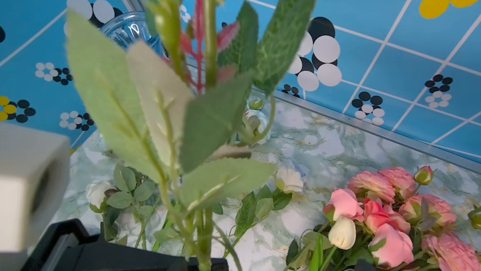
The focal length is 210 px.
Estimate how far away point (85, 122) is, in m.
0.558
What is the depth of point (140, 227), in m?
0.402
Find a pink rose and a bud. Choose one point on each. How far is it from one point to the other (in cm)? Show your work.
Pink rose: pixel (394, 253), depth ≈ 28.4 cm
Bud: pixel (342, 232), depth ≈ 31.1 cm
Difference across the image ≈ 6.2 cm
Depth difference = 31.1 - 28.4 = 2.7 cm
Straight-line distance = √(difference across the image² + depth difference²) = √(6.2² + 2.7²) = 6.8 cm
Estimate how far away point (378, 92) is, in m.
0.440
